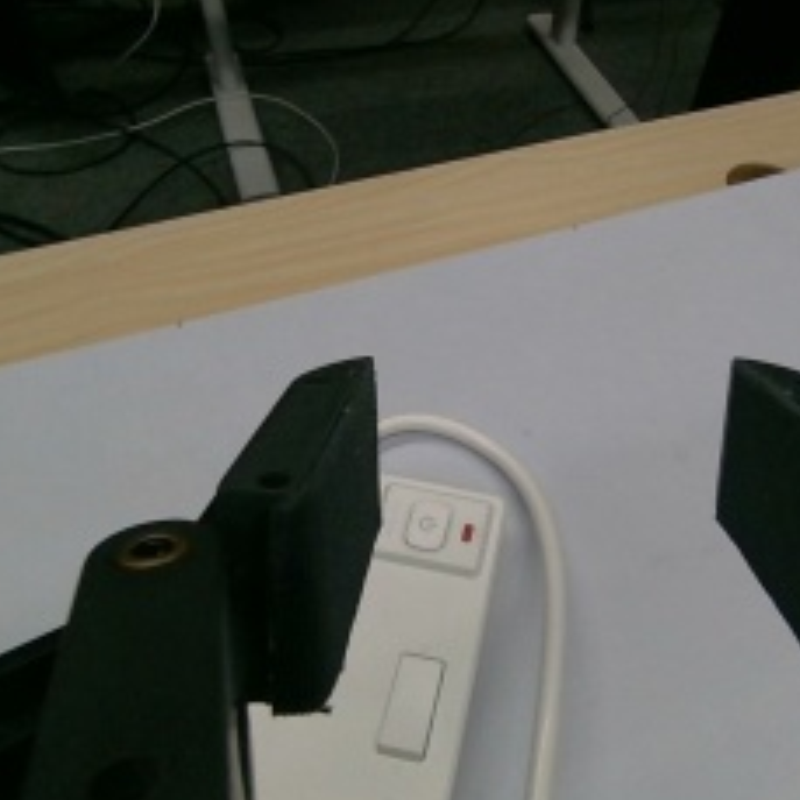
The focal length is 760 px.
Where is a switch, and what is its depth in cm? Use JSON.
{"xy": [403, 742], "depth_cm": 21.5}
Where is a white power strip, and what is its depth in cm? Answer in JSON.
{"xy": [358, 763], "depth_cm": 21.2}
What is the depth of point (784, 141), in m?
0.489
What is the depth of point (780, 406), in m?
0.093
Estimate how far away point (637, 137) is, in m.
0.482
